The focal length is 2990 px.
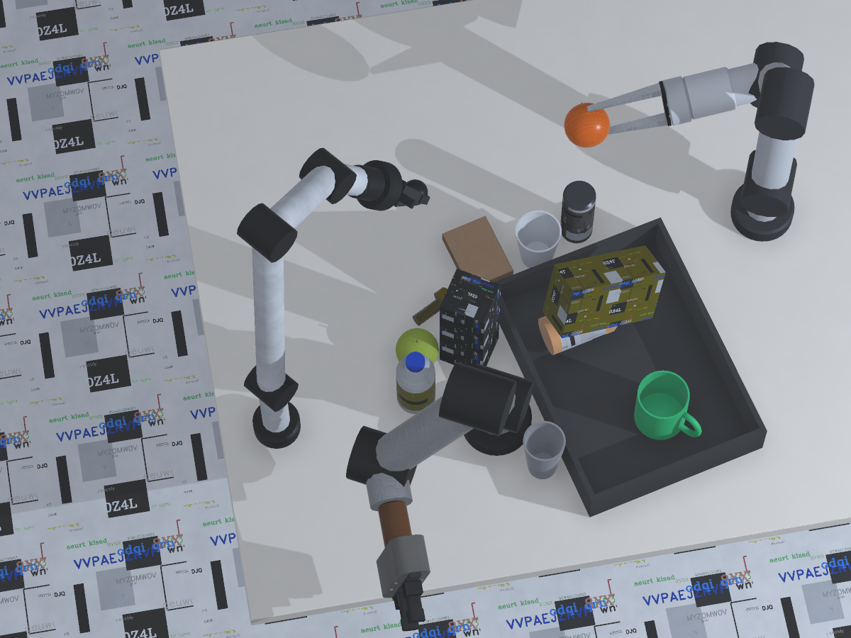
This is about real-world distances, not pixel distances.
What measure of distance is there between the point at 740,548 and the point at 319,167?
151.9cm

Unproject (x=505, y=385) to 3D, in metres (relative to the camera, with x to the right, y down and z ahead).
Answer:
(0.118, 0.097, 4.371)

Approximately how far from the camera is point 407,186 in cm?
447.3

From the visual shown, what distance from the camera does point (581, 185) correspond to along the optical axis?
188.24 inches

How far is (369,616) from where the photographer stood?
5.452 meters

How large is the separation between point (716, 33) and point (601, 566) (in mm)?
1050

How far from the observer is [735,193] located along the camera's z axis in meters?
4.887

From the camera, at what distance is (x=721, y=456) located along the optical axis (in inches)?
185.12

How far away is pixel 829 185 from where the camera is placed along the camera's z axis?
492.7 cm

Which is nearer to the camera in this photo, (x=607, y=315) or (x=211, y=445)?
(x=607, y=315)

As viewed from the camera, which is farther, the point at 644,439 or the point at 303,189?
the point at 644,439

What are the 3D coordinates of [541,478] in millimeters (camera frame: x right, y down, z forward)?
(183, 253, 4727)

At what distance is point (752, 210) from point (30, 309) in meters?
1.562

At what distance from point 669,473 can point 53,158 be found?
1688 mm

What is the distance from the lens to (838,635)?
5433mm

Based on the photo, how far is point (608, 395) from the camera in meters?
4.780

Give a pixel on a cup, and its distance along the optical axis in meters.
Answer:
(543,448), 4.728 meters

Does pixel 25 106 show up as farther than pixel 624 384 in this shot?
Yes
